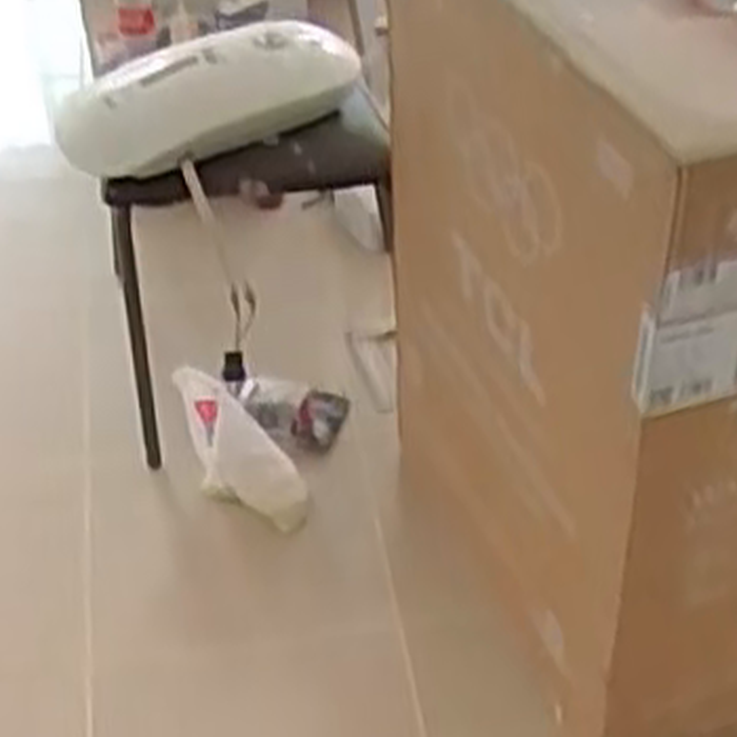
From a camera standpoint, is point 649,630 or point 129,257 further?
point 129,257

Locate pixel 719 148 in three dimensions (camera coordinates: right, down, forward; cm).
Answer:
(30.2, -19.0, 123.9)

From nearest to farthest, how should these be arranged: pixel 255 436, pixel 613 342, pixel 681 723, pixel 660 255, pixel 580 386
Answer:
pixel 660 255, pixel 613 342, pixel 580 386, pixel 681 723, pixel 255 436

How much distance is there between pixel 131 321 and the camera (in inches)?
93.30

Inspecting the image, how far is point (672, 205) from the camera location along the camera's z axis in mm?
1177

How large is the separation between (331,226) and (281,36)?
2.034 feet

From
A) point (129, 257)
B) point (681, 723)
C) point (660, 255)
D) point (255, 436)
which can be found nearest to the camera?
point (660, 255)

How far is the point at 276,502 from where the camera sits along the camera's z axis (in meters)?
2.117

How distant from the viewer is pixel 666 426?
54.05 inches

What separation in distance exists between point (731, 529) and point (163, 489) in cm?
106.2

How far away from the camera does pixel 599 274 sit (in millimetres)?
1355

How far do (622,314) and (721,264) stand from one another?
12.1cm

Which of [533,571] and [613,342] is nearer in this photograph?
[613,342]

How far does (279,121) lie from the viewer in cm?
202.7

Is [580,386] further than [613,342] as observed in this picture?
Yes

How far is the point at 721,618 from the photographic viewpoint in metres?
1.627

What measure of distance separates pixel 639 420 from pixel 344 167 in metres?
0.737

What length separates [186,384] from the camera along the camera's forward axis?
2.174 m

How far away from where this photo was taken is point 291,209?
2.662 m

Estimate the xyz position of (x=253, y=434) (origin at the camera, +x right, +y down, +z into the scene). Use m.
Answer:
(-0.166, 0.098, 2.134)

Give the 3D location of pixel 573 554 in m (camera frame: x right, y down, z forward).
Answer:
(0.238, 0.216, 1.652)

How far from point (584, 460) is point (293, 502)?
68.0 centimetres

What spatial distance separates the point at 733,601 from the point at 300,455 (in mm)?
885
